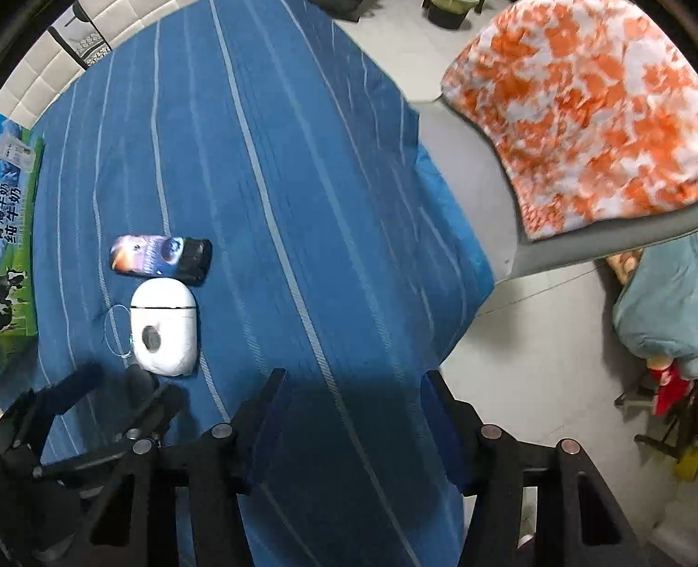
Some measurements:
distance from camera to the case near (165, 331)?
roughly 0.134 m
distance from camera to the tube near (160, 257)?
roughly 0.146 m
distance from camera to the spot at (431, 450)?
roughly 0.149 m
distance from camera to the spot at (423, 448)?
roughly 0.149 m
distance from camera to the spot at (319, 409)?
roughly 0.150 m
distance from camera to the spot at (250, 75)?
roughly 0.166 m
